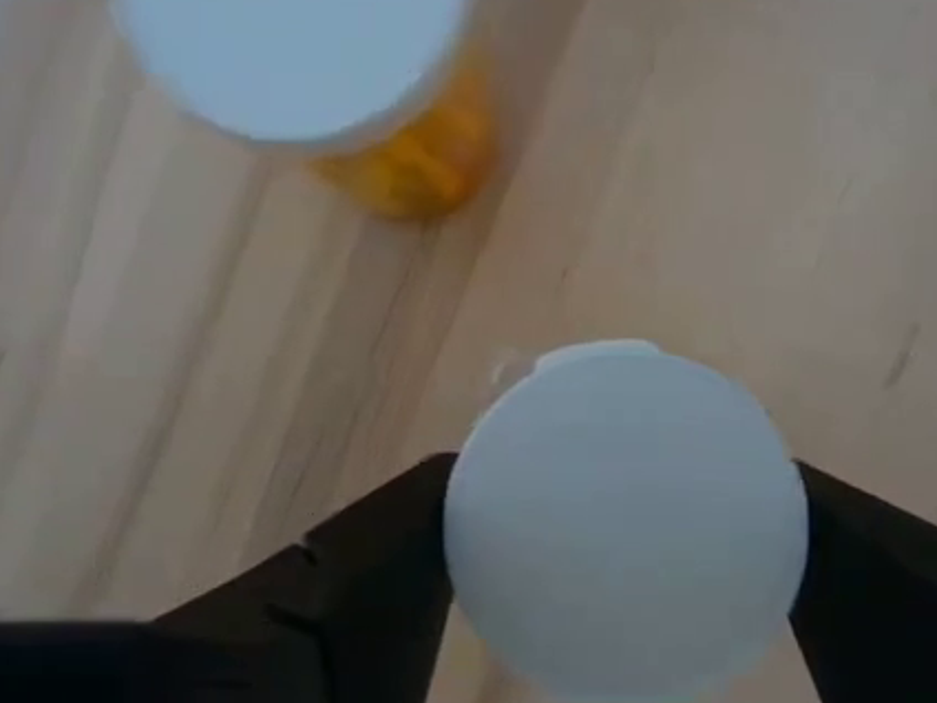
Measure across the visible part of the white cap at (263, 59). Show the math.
Real size: about 3.6 cm
Edge pixels: (140, 59), (451, 59)
Size in the image = 451 - 140 = 311 px
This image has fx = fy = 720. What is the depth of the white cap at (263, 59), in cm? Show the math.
Distance = focal length * real size / size in the image = 720 * 3.6 / 311 = 8.3 cm
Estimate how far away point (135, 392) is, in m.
0.153
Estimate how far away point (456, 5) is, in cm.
8.5
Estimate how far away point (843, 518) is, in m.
0.083
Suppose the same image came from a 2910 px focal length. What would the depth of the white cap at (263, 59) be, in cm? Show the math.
Distance = focal length * real size / size in the image = 2910 * 3.6 / 311 = 33.7 cm
